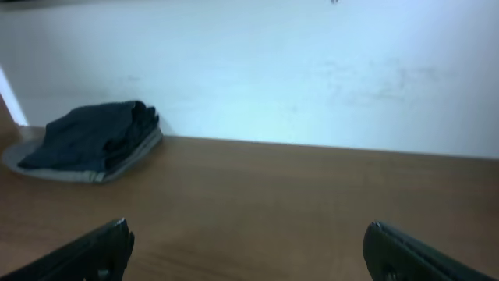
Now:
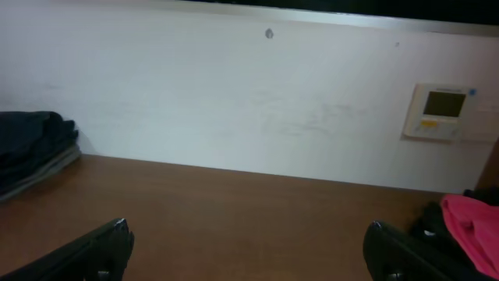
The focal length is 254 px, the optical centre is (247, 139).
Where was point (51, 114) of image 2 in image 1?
[136, 103]
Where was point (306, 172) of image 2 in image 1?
[380, 144]
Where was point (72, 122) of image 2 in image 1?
[153, 108]
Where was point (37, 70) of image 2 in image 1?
[122, 65]
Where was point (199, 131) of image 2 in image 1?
[265, 108]
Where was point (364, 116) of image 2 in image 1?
[453, 79]
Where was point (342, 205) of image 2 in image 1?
[424, 180]
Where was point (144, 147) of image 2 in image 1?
[215, 126]
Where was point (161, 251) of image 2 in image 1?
[240, 223]
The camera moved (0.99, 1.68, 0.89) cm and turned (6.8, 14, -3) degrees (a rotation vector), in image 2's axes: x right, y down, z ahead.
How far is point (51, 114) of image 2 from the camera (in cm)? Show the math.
In image 1: (136, 103)
Lens distortion: small
Without the rotation = (136, 103) rotated by (-6.8, -14, 3) degrees = (55, 122)
Disparity in y = 122 - 114 = 8 px, too small to triangulate
Depth by eye ≈ 60.9 cm
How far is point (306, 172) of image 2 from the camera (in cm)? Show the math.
In image 1: (380, 144)
Lens distortion: small
Without the rotation = (380, 144) rotated by (-6.8, -14, 3) degrees = (308, 178)
Disparity in y = 178 - 172 = 6 px, too small to triangulate
Depth by eye ≈ 65.1 cm
